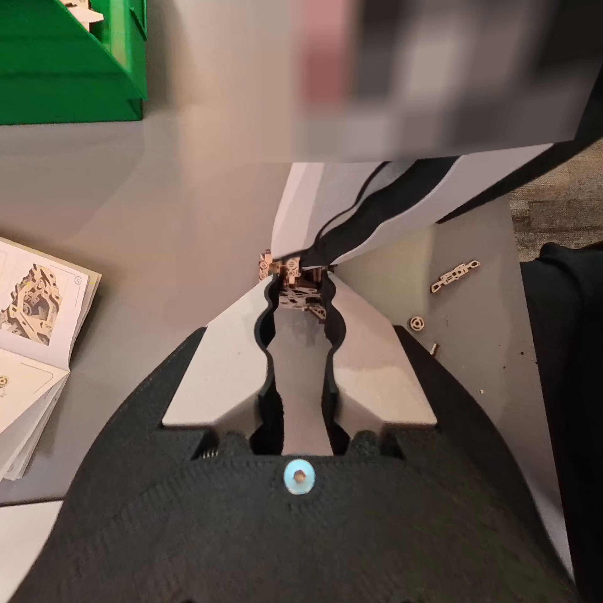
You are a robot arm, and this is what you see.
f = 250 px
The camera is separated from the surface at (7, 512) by 0.196 m.
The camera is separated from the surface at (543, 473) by 0.230 m.
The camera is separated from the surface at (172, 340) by 0.222 m.
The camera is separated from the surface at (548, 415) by 0.240 m.
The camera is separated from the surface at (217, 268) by 0.232 m.
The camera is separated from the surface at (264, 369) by 0.077 m.
